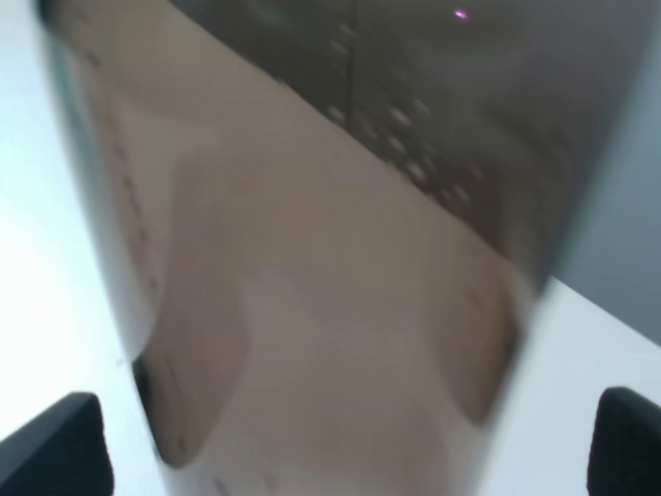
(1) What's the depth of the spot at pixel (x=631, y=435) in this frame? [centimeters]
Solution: 10.2 cm
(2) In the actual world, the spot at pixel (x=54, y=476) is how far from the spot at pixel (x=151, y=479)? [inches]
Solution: 5.2 in
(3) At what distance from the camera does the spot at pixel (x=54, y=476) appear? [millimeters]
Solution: 98 mm
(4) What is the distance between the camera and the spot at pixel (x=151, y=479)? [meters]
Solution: 0.219 m
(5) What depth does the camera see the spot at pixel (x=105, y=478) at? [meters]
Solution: 0.116 m
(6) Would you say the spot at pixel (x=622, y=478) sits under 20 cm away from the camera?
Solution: Yes
